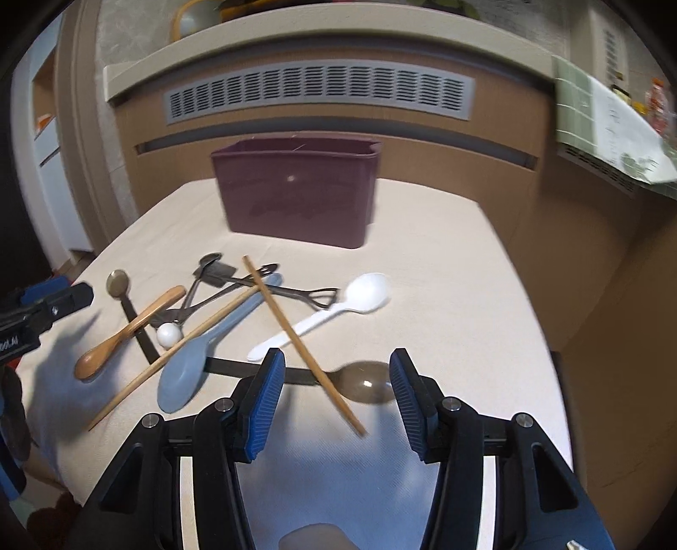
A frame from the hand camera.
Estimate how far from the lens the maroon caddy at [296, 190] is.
249 mm
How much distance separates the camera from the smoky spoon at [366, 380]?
172 mm
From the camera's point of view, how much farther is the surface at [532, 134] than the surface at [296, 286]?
57 mm
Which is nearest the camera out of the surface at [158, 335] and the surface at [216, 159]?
the surface at [158, 335]
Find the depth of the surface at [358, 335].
201 mm
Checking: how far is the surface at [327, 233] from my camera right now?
277 mm
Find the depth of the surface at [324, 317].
211 mm
